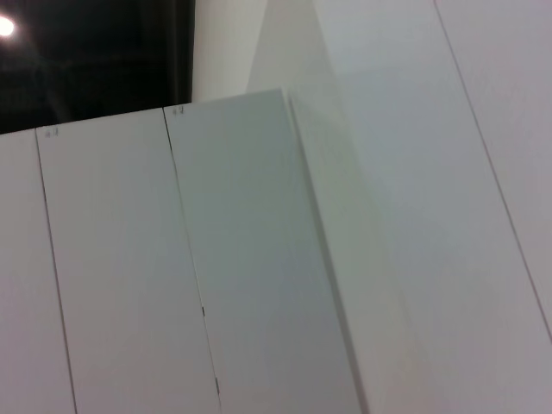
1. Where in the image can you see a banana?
Not in view
2. does the dark ceiling near (95, 51) sit further than 20 ft away from the lens
Return a boolean.
False
